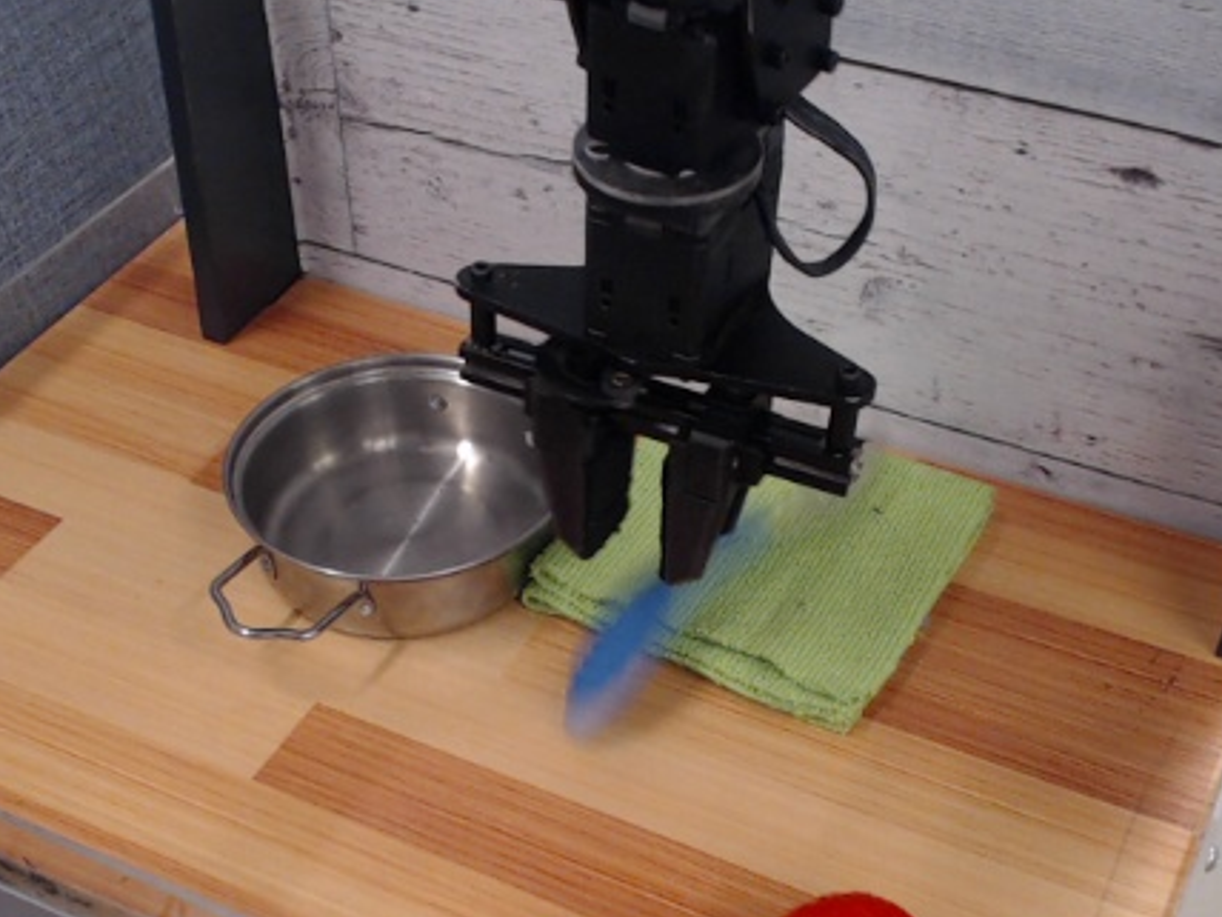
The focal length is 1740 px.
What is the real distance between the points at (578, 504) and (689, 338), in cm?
6.1
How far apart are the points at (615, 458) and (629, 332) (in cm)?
5.5
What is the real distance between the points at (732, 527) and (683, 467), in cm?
4.2
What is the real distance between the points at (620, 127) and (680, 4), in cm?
2.7
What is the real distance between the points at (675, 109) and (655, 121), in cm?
0.6
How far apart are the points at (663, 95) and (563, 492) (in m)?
0.11
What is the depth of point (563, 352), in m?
0.41
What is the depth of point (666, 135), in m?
0.35
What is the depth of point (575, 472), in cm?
41.6
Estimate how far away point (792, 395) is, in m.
0.38
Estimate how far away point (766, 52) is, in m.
0.33
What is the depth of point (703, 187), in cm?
35.2
